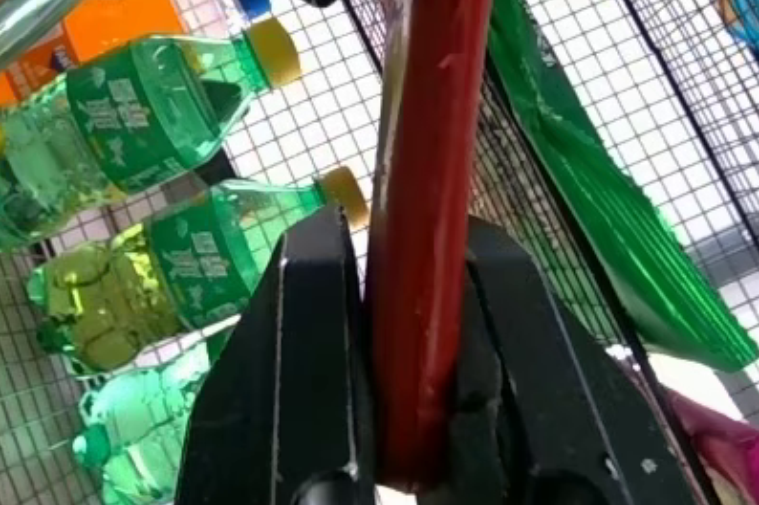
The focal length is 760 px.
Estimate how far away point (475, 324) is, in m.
0.07
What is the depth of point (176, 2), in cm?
36.2
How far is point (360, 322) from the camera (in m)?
0.08
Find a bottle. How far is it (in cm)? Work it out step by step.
Position in the image: (134, 117)
Edge pixels: (88, 66), (145, 189)
Apparent span = sqrt((145 - 88)**2 + (189 - 66)**2) = 136 px
Actual span ~ 5.6 cm
Depth = focal length * actual span / apparent span = 760 * 5.6 / 136 = 31.3 cm
